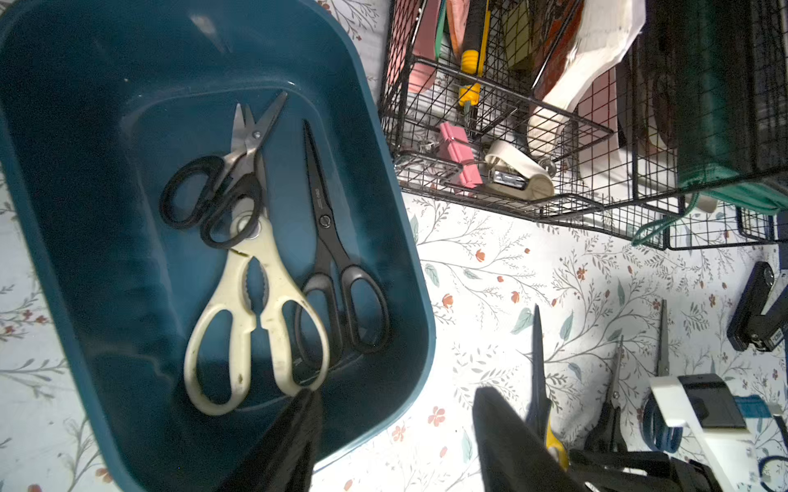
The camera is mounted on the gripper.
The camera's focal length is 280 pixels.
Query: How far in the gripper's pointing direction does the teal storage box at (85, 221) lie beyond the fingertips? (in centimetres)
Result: around 6.6cm
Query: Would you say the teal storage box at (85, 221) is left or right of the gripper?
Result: left
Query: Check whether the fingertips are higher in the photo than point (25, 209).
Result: no
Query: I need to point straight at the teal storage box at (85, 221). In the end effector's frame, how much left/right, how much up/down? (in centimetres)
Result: left: 15.4cm, up: 3.6cm
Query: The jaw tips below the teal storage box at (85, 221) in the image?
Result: yes
